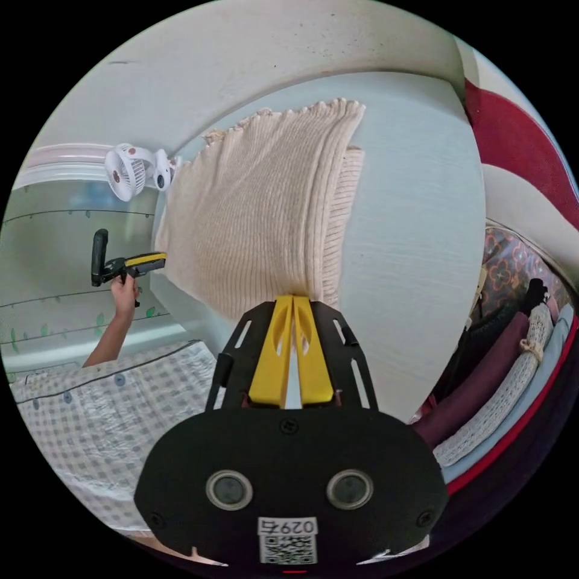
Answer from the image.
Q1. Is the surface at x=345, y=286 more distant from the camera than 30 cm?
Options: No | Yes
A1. No

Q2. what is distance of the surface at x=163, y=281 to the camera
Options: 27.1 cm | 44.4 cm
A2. 44.4 cm

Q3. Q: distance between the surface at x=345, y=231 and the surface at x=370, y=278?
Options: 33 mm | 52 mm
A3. 52 mm

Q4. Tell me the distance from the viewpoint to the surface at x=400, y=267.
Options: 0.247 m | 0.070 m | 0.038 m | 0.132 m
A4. 0.132 m

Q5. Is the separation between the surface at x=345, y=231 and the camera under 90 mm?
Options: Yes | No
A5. No

